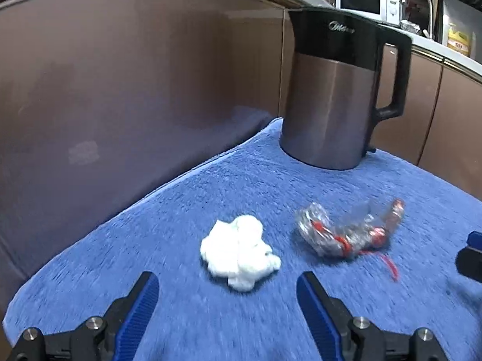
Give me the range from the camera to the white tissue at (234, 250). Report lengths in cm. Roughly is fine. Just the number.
19
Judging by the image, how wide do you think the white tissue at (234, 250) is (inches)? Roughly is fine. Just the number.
2
